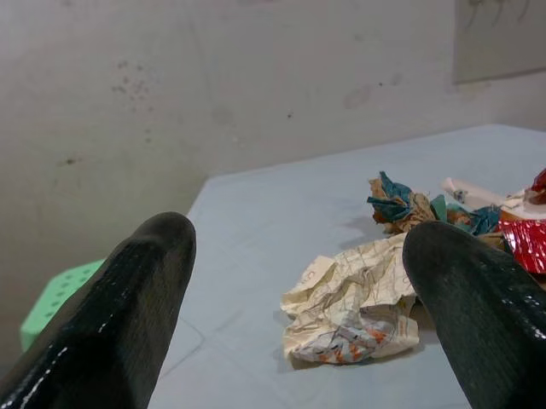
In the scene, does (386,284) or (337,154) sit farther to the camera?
(337,154)

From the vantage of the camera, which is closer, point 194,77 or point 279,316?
point 279,316

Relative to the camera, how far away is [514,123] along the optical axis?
917mm

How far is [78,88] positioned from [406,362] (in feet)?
2.99

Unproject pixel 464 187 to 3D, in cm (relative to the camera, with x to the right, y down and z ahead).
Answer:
(22.4, -2.1, 40.9)

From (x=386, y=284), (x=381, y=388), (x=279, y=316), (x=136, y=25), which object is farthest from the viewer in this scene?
(x=136, y=25)

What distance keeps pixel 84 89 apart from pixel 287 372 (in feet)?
2.80

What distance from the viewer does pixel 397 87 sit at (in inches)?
34.70

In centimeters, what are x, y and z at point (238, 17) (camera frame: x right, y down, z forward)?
(-8.9, -45.1, 83.2)

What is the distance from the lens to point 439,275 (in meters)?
0.09

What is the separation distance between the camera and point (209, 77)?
0.85 metres

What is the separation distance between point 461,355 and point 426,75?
94.3cm

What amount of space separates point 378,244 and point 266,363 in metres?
0.14

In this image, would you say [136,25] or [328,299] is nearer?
[328,299]

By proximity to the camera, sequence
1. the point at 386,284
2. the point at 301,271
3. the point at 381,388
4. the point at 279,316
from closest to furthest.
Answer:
the point at 381,388
the point at 386,284
the point at 279,316
the point at 301,271

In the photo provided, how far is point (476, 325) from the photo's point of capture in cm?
7.0

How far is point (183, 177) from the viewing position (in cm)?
89.9

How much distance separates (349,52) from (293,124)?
22.4cm

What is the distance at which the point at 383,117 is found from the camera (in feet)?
2.95

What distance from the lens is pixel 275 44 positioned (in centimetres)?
84.9

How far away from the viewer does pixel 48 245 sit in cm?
91.4

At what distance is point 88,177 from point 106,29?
361mm

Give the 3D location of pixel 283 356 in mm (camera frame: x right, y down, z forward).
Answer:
(6, 117, 265)
